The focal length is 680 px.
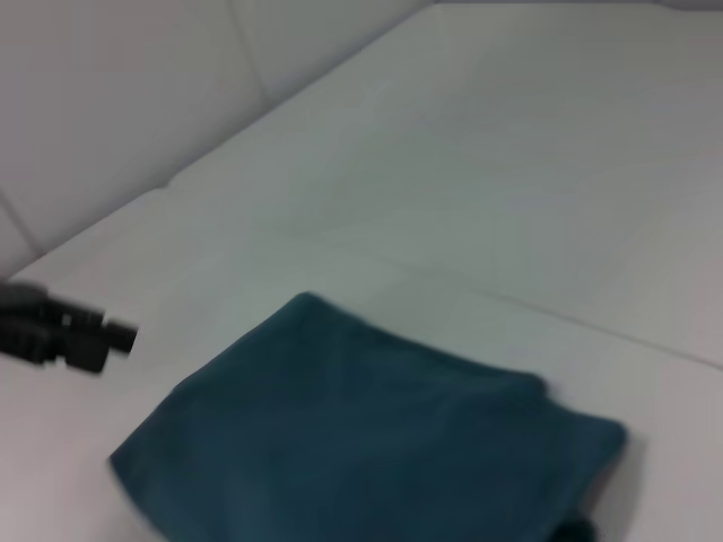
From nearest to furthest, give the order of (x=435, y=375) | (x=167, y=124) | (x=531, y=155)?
1. (x=435, y=375)
2. (x=531, y=155)
3. (x=167, y=124)

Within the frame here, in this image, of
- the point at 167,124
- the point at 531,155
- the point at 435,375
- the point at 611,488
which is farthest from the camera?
the point at 167,124

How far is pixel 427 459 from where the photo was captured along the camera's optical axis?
0.438 meters

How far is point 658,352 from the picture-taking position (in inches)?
17.95

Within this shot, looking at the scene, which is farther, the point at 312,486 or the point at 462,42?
the point at 462,42

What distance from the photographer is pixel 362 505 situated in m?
0.423

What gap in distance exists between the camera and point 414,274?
597 millimetres

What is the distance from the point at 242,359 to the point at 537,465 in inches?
10.60

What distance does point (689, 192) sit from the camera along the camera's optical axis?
0.581 metres

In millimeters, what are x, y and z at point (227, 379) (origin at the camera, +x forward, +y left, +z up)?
(563, 116, -88)

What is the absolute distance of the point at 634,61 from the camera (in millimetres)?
806

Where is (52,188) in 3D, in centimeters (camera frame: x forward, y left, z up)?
(86.5, 39.6, 10.6)

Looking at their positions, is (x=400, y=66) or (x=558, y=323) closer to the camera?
(x=558, y=323)

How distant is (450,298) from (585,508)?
0.701 feet

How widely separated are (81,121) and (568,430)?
2.343ft

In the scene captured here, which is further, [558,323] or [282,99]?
[282,99]

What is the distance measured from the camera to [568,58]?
2.836ft

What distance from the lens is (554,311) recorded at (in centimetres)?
51.4

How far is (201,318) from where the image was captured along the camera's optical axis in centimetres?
64.3

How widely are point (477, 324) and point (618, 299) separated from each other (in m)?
0.104

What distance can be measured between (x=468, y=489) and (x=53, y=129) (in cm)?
69.1

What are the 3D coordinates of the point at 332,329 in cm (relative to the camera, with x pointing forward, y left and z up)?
(57.5, 3.0, -4.8)

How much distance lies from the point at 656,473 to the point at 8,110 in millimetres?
772
